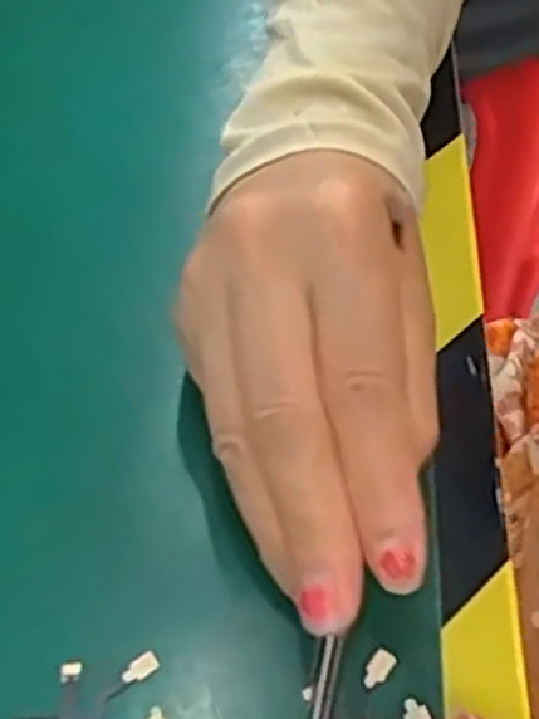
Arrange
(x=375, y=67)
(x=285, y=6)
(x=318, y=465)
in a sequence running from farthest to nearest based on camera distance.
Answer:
(x=285, y=6)
(x=375, y=67)
(x=318, y=465)

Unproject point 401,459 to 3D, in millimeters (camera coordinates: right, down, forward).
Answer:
(28, 21, 210)

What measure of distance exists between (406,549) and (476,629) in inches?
1.68

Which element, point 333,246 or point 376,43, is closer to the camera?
point 333,246

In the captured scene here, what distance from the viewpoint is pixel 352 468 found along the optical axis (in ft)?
0.69

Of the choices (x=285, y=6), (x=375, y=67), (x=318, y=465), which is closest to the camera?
(x=318, y=465)

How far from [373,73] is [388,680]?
0.531ft

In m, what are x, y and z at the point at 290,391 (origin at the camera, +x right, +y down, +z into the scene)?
(0.004, 0.007, 0.209)

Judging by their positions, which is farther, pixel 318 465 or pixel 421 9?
pixel 421 9

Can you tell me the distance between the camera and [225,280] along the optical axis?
220 mm

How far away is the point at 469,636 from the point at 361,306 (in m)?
0.09

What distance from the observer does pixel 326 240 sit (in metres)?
0.21

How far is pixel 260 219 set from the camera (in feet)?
0.71

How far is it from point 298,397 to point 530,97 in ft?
2.60

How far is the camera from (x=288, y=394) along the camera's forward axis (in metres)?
0.21

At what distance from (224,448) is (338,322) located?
0.133 feet

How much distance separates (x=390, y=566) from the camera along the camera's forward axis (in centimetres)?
21.2

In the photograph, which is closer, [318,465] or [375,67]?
[318,465]

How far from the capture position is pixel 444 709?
22.7 cm

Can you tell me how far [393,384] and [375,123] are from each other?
0.293 feet

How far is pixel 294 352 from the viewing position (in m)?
0.21

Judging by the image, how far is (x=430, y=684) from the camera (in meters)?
0.23

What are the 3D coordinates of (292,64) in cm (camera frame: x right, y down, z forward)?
(0.7, -8.9, 28.5)
